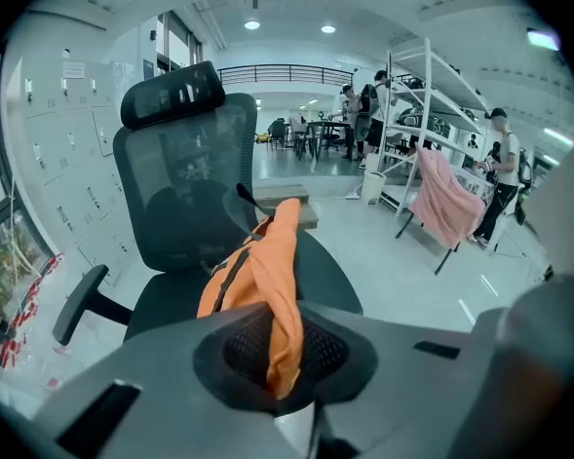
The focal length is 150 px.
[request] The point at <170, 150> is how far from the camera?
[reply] 13.5 inches
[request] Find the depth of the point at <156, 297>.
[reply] 13.8 inches
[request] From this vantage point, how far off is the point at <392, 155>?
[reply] 59.0 inches
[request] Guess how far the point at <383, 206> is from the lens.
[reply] 71.1 inches
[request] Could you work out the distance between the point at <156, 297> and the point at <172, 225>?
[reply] 9.7 inches
